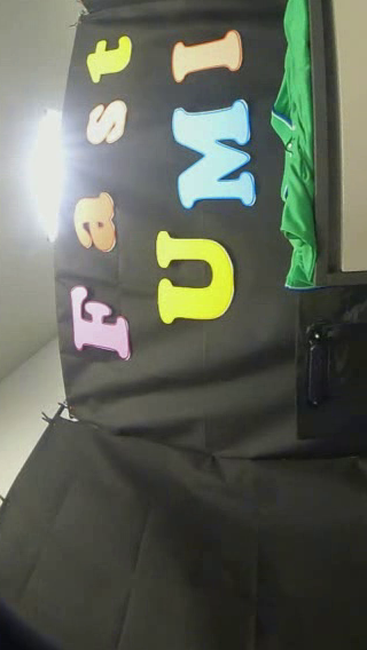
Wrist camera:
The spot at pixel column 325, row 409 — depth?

0.76 metres

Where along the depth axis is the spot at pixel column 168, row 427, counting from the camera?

1.41 metres

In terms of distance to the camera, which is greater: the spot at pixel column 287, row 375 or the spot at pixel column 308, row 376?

The spot at pixel column 287, row 375

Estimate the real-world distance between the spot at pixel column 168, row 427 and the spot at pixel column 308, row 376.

0.81 metres

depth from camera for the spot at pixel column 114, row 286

1.49 metres

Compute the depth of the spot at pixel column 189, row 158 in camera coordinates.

1.22 metres

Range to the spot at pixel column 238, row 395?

1.29 metres

